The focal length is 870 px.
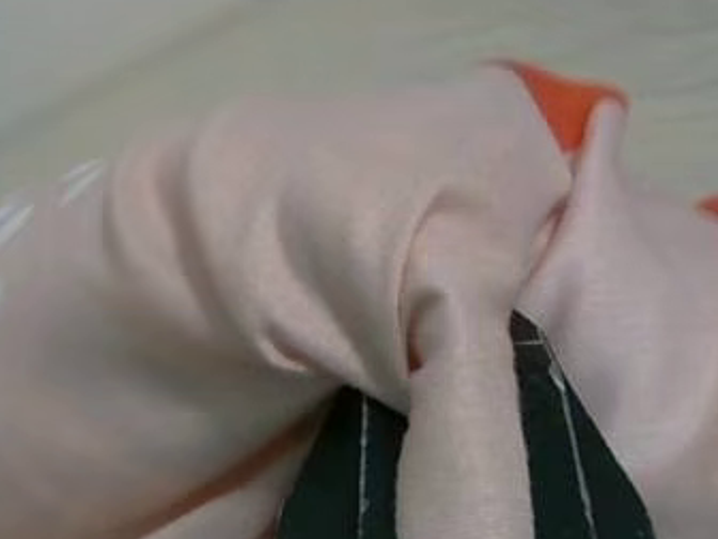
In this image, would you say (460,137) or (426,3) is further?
(426,3)

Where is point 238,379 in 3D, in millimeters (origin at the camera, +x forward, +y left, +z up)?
(99, 14, -12)

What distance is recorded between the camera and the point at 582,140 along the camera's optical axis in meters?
0.121

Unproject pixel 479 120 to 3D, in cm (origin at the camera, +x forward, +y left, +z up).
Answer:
(11.0, -1.5, 1.9)

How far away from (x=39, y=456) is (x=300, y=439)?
0.131ft

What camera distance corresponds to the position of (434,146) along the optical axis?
0.333ft

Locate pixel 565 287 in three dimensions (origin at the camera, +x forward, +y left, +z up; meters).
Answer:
(0.100, -0.024, -0.002)

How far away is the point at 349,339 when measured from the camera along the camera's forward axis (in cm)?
8.7

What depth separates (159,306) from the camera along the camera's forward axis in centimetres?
10.3

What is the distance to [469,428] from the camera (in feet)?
0.246

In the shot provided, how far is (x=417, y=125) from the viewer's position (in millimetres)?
108

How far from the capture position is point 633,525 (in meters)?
0.074

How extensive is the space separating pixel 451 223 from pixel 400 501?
3.1cm

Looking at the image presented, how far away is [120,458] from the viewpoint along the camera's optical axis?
0.114 meters

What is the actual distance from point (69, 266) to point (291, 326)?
1.74 inches

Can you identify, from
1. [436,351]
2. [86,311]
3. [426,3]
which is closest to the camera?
[436,351]

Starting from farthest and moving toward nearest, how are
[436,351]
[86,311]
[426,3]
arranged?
[426,3]
[86,311]
[436,351]

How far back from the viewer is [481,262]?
0.292 feet

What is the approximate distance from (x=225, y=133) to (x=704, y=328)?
0.207ft

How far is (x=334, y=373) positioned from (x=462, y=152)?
3.1cm

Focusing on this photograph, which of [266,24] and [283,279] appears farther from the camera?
[266,24]

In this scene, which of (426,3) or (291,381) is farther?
(426,3)
